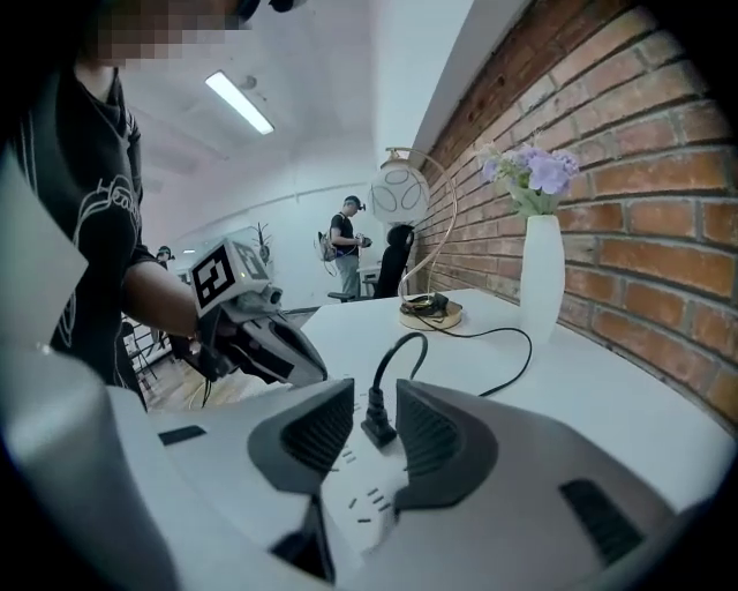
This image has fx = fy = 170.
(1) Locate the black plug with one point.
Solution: (379,425)
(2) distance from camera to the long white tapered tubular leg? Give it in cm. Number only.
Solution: Not in the image.
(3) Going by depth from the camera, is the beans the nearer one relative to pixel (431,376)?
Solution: Not in view.
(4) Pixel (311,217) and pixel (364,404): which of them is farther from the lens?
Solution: pixel (311,217)
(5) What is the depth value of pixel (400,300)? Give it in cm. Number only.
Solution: 60.8
